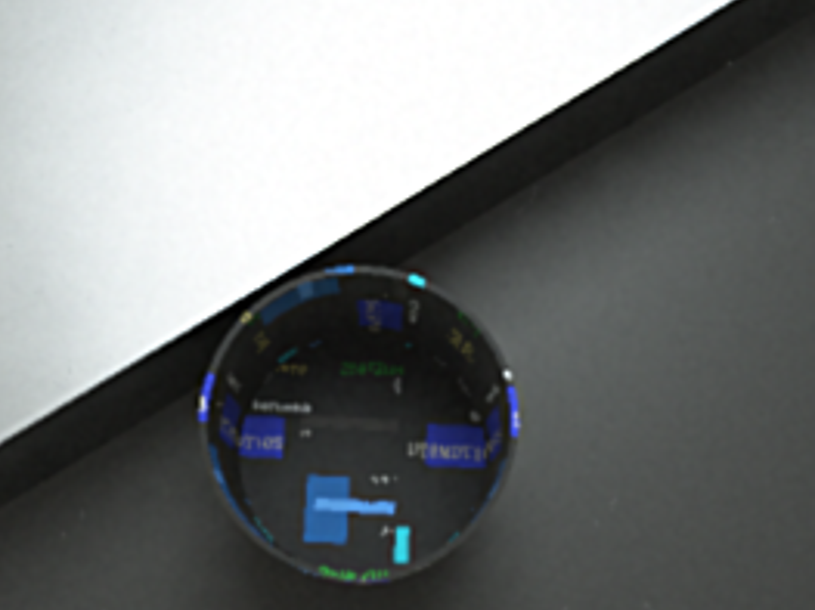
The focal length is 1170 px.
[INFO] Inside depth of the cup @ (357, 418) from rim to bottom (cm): 5.1
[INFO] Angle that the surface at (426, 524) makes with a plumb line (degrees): 90
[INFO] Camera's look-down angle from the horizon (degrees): 73
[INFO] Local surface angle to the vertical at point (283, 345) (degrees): 4
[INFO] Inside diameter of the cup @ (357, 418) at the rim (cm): 7.2
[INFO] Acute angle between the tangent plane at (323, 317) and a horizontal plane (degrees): 88
